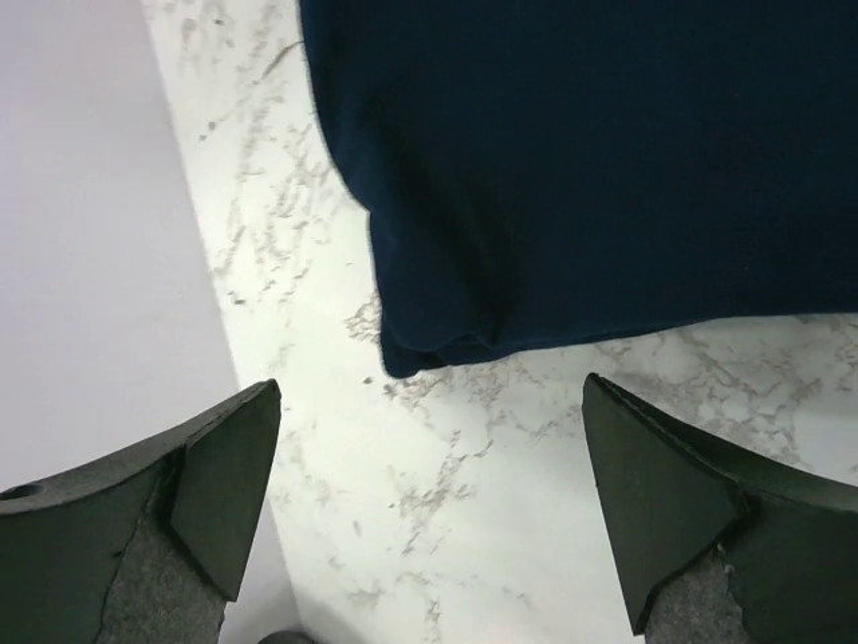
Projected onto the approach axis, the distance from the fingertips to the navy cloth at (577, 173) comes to 0.04 m.
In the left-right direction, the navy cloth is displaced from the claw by 0.04 m right.
